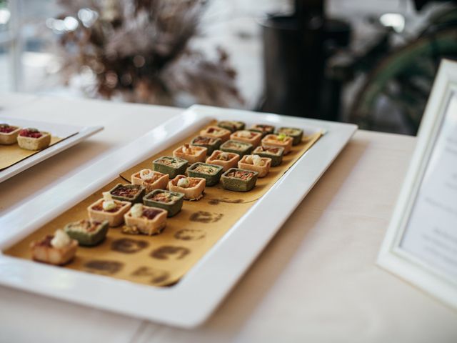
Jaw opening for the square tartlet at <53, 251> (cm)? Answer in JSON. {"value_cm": 3.9}
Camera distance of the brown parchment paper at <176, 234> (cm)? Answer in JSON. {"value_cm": 86.0}
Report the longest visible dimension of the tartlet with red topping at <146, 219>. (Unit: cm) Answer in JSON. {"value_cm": 4.0}
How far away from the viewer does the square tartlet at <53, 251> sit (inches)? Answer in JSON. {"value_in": 31.2}
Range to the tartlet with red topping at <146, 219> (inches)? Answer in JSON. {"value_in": 33.7}
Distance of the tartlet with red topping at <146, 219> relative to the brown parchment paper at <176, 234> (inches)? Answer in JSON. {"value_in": 1.2}
